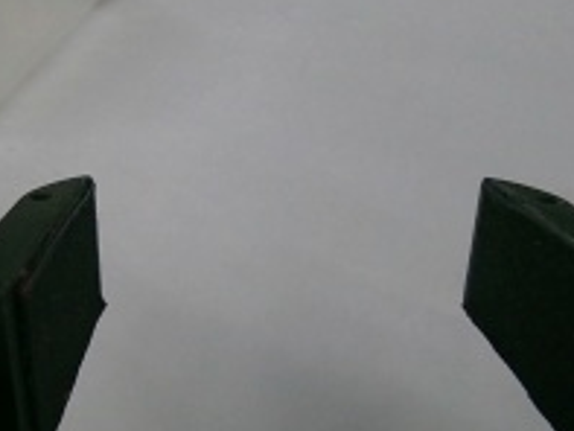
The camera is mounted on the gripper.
Seen from the camera, the spot at (150, 82) lies at a depth of 0.238 metres.
Seen from the camera, the spot at (281, 356) lies at a depth of 0.174 metres.
Seen from the camera, the spot at (368, 53) lies at a depth of 0.258 metres.
Seen from the camera, the spot at (403, 327) lies at a depth of 0.183 metres.
Seen from the camera, the spot at (53, 126) lies at a depth of 0.220 metres.
